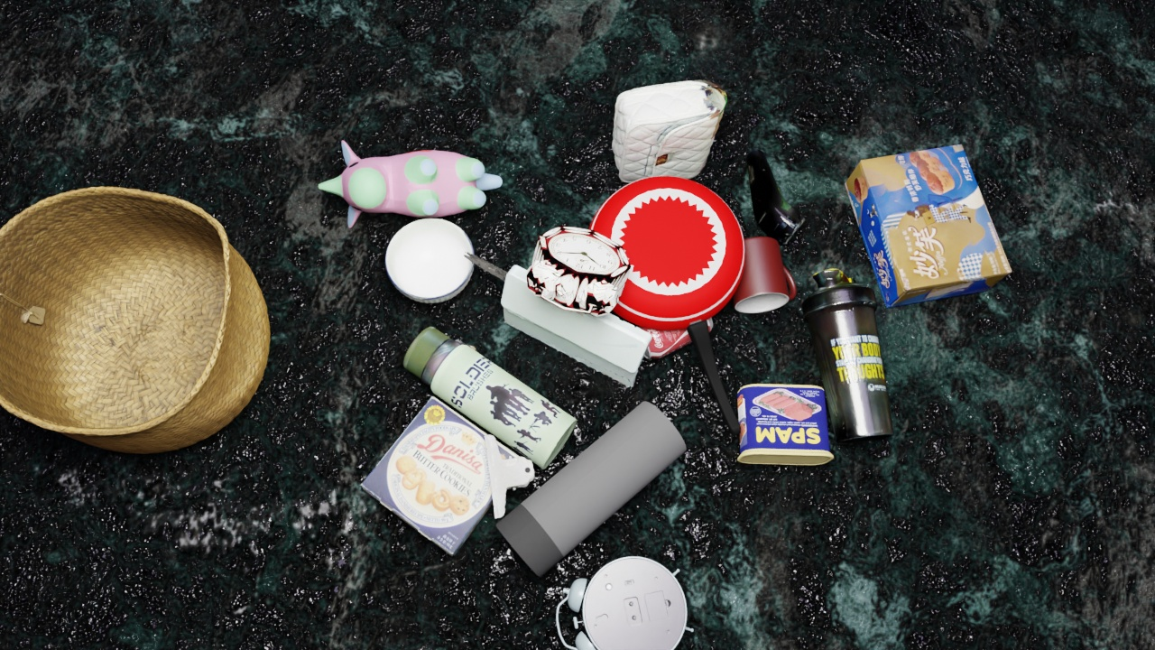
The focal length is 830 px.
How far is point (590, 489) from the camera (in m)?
0.977
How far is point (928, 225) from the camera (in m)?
1.127
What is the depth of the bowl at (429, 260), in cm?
112.4
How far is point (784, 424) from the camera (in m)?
1.038
